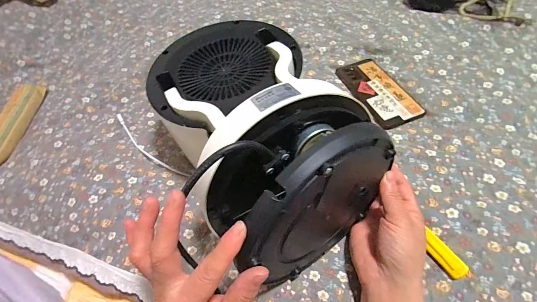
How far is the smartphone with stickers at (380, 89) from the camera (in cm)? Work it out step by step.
Opposite edges: (348, 64), (408, 122)
Real size ≈ 14.5 cm
Apparent size = √((408 - 348)² + (122 - 64)²) = 83 px
Focal length ≈ 290 px
Depth = focal length × real size / apparent size = 290 × 14.5 / 83 = 50.7 cm
